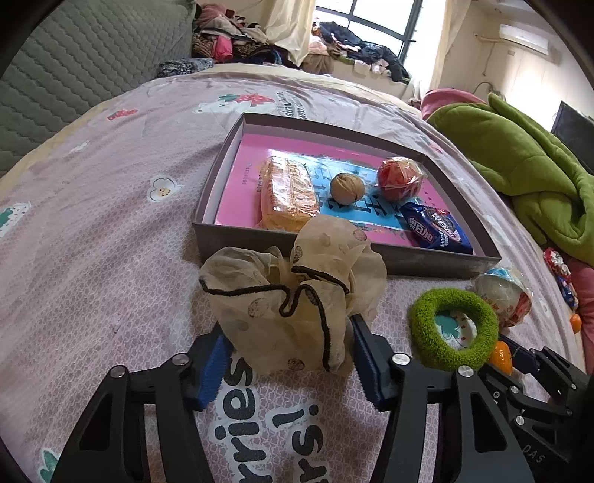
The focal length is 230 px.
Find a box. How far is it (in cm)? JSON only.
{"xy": [426, 260], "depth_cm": 15.9}
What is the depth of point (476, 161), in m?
0.49
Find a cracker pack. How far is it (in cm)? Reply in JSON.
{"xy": [290, 189], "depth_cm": 16.7}
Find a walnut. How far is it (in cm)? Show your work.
Position in the image: (347, 187)
Opposite edges: (329, 189), (366, 189)
Span in pixels = 366 - 329 = 37 px
Actual span: about 3.4 cm
Distance = focal length * actual span / span in pixels = 230 * 3.4 / 37 = 21.1 cm
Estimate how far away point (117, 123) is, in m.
0.26
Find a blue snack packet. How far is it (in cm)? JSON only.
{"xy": [438, 226], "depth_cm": 18.4}
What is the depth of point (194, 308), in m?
0.12
